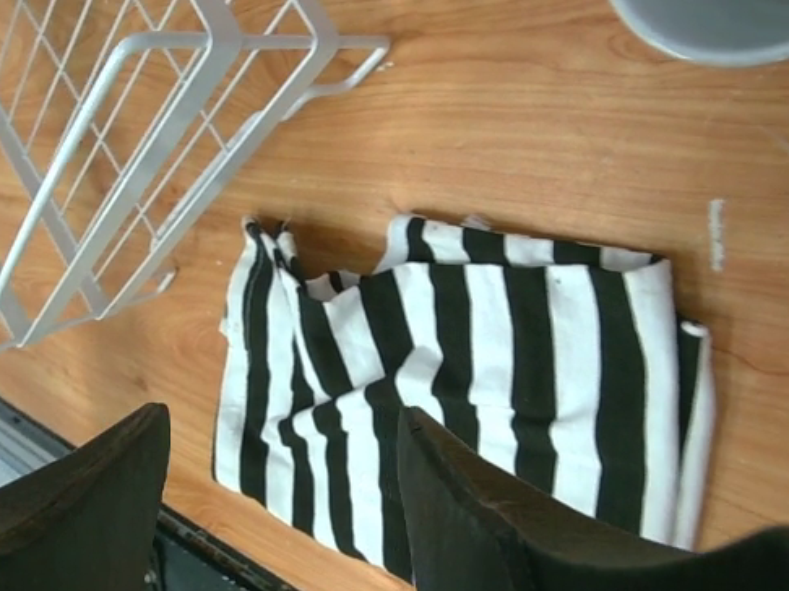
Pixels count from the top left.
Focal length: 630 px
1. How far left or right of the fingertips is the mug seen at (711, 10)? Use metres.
0.102 meters to the right
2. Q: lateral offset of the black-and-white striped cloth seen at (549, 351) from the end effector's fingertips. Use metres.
0.108 meters to the right
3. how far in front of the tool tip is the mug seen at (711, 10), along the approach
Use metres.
approx. 0.075 meters
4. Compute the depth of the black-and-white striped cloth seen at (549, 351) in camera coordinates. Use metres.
approx. 0.266 meters
